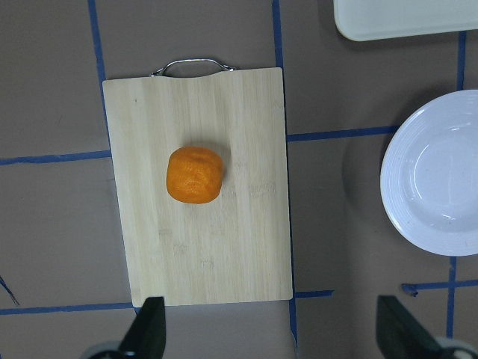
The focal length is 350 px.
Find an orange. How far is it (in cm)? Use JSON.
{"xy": [196, 173], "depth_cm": 41.9}
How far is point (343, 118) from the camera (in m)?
0.471
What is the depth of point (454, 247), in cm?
47.5
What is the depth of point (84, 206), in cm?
50.3
